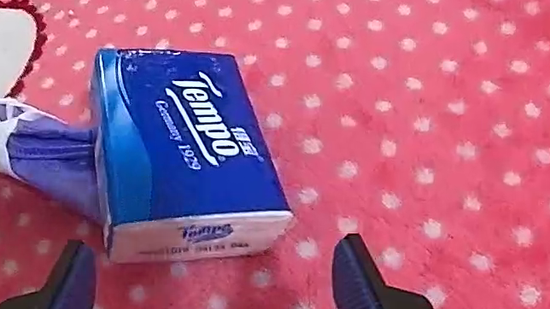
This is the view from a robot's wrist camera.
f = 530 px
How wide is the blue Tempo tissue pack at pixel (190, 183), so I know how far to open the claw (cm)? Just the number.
5.4
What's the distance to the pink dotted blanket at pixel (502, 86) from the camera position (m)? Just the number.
0.184
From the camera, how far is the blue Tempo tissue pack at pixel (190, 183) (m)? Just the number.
0.153
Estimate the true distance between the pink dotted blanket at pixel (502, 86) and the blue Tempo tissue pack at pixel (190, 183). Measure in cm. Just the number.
12.7
